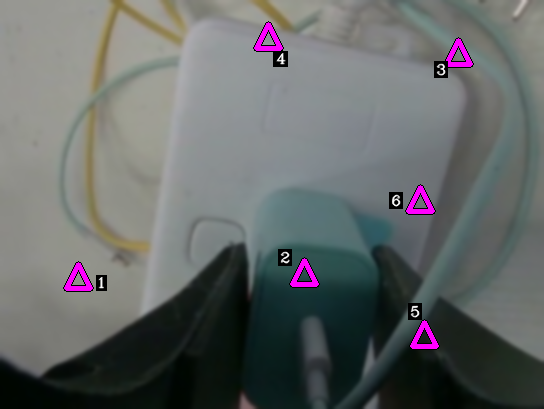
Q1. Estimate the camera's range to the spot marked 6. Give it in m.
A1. 0.162 metres

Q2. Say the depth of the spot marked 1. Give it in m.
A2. 0.308 metres

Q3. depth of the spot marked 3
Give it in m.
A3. 0.191 metres

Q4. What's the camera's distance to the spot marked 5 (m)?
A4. 0.089 metres

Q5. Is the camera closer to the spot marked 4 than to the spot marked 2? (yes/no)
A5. no

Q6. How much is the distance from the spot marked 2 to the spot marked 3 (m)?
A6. 0.109 metres

